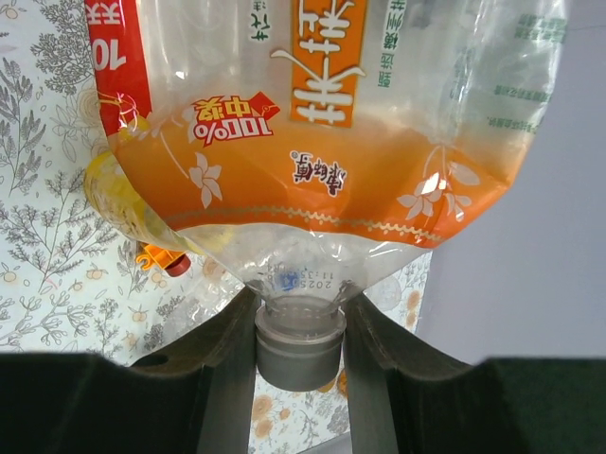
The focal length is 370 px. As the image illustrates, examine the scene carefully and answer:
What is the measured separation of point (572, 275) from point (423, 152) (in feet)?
2.038

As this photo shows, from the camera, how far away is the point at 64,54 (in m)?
0.318

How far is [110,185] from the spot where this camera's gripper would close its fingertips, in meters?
0.183

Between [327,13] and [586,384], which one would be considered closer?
[586,384]

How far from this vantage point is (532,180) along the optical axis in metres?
0.620

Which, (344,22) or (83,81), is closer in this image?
(344,22)

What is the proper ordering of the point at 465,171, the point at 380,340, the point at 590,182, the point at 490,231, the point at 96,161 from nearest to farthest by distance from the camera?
the point at 380,340 < the point at 465,171 < the point at 96,161 < the point at 590,182 < the point at 490,231

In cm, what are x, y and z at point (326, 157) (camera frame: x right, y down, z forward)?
(0.6, -2.0, 10.3)

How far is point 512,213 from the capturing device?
0.644 m

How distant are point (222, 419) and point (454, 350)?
743 millimetres

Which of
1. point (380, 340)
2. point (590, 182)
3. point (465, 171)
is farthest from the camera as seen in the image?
point (590, 182)

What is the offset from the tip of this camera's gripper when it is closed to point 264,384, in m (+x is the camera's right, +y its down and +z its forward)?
(-0.055, 0.206, 0.395)

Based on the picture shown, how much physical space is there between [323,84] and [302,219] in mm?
39

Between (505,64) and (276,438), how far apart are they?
62.0 cm

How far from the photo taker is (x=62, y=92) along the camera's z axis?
323mm

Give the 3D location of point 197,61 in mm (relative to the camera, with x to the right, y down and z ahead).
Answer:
(-29, -47, 103)

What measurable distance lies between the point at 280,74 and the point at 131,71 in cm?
4.0

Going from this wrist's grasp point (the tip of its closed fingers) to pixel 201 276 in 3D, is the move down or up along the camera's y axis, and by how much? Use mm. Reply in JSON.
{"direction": "down", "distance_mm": 35}

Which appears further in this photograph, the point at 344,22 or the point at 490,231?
the point at 490,231

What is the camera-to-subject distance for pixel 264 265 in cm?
10.9

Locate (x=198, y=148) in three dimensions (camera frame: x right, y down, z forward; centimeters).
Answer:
(-2.8, -2.2, 9.8)

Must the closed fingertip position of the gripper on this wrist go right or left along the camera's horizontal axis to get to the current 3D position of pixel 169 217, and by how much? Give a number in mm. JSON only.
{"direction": "left", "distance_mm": 36}

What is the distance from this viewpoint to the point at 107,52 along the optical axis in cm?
9.7

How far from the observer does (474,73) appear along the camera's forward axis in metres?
0.100

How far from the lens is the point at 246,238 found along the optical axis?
0.341ft

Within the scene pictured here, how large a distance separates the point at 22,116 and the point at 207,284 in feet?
0.805

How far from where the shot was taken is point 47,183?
331 mm
